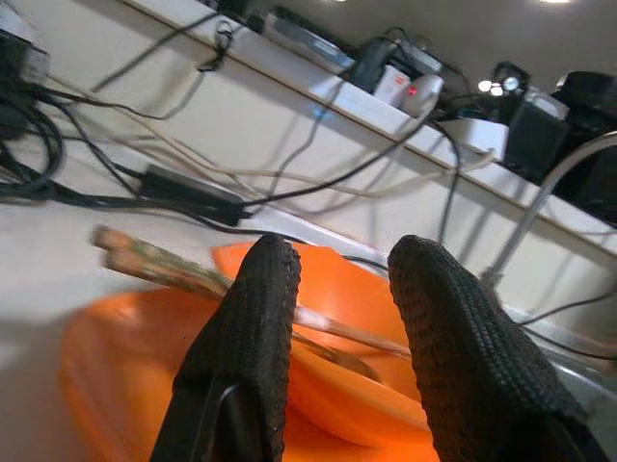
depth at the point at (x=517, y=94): 757 mm
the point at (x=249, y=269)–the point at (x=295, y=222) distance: 517 mm
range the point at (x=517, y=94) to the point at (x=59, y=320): 836 mm
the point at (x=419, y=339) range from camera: 78 mm
